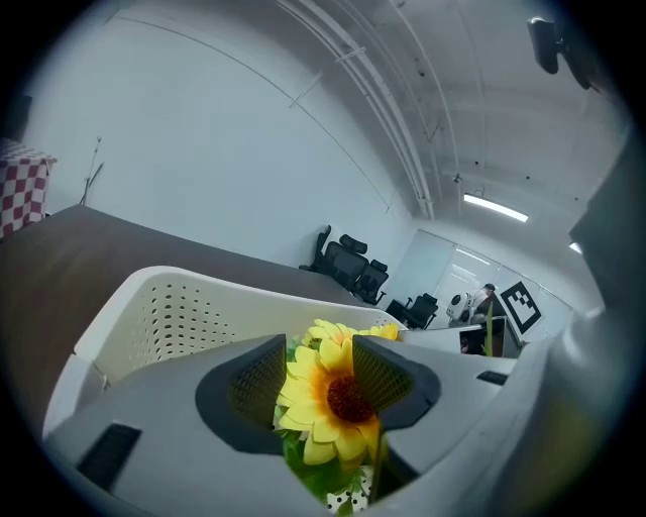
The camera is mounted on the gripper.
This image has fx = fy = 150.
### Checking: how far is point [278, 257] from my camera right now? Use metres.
1.89 m

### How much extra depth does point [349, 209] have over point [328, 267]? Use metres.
0.53 m

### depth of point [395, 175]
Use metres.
2.55 m

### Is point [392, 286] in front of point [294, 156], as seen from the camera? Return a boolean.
false

